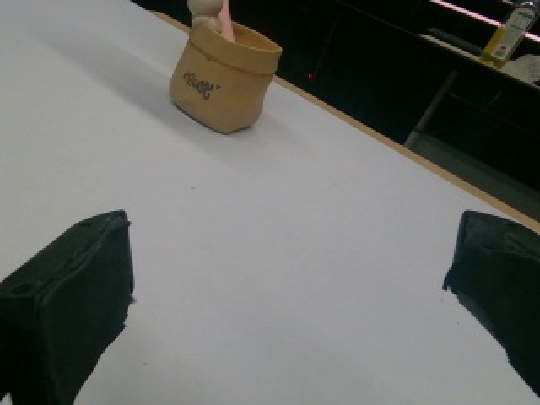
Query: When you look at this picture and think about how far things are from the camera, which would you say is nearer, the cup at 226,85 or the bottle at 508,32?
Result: cup
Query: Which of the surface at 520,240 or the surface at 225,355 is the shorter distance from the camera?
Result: surface at 520,240
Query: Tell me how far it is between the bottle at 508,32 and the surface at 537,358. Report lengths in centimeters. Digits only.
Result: 130.9
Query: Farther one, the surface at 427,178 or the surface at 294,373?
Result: surface at 427,178
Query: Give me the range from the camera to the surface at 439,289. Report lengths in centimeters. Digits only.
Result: 24.5
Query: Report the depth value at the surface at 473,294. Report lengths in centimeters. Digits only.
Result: 8.5
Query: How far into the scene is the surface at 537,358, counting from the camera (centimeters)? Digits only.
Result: 6.9
